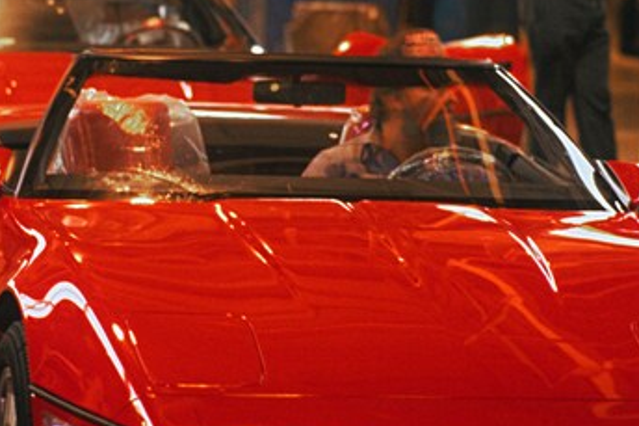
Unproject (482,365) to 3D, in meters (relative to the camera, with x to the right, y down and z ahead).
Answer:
(0.35, 0.33, 5.58)

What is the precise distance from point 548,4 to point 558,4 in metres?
0.05

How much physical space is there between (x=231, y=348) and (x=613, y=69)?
686 inches

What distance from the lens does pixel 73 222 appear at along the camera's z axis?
251 inches

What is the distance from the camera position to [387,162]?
23.4 ft

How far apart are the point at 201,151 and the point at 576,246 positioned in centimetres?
116

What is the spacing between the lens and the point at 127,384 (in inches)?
214

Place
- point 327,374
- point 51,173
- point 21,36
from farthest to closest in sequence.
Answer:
point 21,36
point 51,173
point 327,374

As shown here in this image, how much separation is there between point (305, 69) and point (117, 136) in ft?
1.93

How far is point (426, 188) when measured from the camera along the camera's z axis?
6.82 m

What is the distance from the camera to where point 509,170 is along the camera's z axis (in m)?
7.02

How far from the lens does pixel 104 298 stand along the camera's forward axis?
18.9 ft

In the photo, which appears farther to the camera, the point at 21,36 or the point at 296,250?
the point at 21,36

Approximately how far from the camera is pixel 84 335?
222 inches

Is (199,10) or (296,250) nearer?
(296,250)

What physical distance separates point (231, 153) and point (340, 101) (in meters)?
0.44

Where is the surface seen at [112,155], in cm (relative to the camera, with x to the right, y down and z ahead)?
(-55, -15, 681)

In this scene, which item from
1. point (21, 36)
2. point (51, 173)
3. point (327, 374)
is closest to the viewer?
point (327, 374)

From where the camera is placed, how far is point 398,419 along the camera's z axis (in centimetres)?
536

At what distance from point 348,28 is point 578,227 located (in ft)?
35.5

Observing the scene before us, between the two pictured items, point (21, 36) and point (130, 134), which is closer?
point (130, 134)

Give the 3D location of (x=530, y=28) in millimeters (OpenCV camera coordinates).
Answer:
(1080, -943, 13327)

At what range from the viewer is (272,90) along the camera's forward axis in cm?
710
